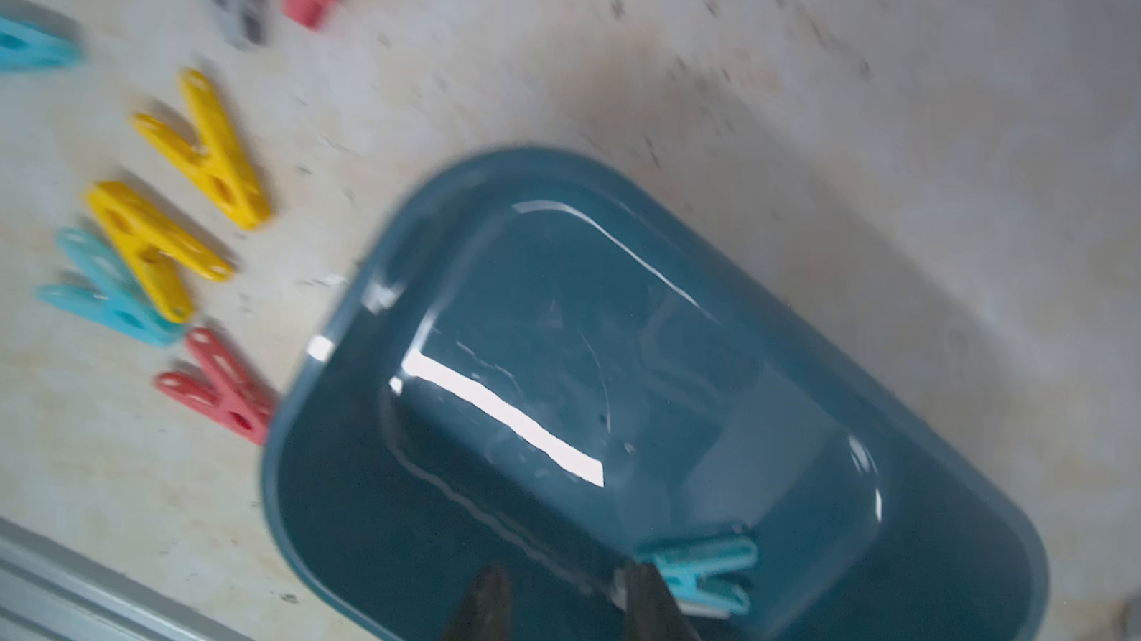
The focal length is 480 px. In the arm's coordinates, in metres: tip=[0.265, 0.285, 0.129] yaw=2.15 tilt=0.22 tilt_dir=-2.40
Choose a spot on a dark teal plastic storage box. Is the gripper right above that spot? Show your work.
Dark teal plastic storage box: at (563, 319)
Where the gripper would land: (583, 348)
Offset right in the image ~ -0.009 m
Offset up in the image ~ 0.012 m
Image right, in the arm's axes = (cos(yaw), sin(yaw)) = (cos(2.15), sin(2.15)) = (-0.547, 0.837)
Image up, in the arm's axes = (-sin(yaw), cos(yaw)) = (-0.837, -0.547)
Move = offset right * image right + offset up * image up = -0.009 * (-0.547, 0.837) + 0.012 * (-0.837, -0.547) = (-0.005, -0.014) m
Goal = tip + move = (0.265, 0.285) + (-0.005, -0.014) = (0.260, 0.271) m
Distance to move = sqrt((-0.005)**2 + (-0.014)**2) = 0.015 m
Lined up (within 0.02 m)? 0.015 < 0.02, so yes
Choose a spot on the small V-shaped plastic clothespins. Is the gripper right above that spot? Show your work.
Small V-shaped plastic clothespins: at (223, 180)
Where the gripper would land: (583, 348)
Offset right in the image ~ -0.141 m
Offset up in the image ~ 0.064 m
Image right, in the arm's axes = (cos(yaw), sin(yaw)) = (cos(2.15), sin(2.15)) = (-0.547, 0.837)
Image up, in the arm's axes = (-sin(yaw), cos(yaw)) = (-0.837, -0.547)
Move = offset right * image right + offset up * image up = -0.141 * (-0.547, 0.837) + 0.064 * (-0.837, -0.547) = (0.024, -0.153) m
Goal = tip + move = (0.265, 0.285) + (0.024, -0.153) = (0.289, 0.132) m
Distance to move = sqrt(0.024**2 + (-0.153)**2) = 0.155 m
Lined up (within 0.02 m)? 0.155 >= 0.02, so no
